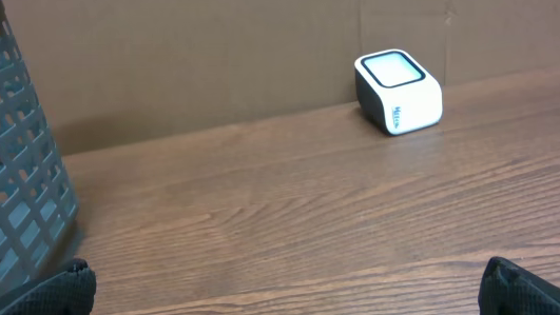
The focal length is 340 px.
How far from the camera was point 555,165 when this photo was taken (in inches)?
14.74

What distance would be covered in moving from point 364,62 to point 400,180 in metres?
0.212

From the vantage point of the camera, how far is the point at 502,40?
0.591 m

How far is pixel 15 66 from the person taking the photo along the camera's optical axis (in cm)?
32.0

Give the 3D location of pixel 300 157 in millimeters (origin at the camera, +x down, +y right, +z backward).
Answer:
(0, 28, -485)

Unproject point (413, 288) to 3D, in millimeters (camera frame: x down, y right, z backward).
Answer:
(106, 108, -276)

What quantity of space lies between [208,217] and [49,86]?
429mm

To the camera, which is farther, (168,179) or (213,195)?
(168,179)

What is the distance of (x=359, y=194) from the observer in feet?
1.285

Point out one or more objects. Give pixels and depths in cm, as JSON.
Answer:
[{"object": "cardboard wall", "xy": [203, 41], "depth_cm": 57.2}]

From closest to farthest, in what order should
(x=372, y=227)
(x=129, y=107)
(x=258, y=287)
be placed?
(x=258, y=287) → (x=372, y=227) → (x=129, y=107)

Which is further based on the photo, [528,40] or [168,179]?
[528,40]

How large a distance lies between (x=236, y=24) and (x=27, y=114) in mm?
336

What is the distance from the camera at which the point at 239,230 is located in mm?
374

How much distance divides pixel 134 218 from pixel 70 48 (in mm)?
343

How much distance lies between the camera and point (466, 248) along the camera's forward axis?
300 millimetres

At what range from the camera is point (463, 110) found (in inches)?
20.58

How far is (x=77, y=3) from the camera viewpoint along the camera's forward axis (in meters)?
0.535
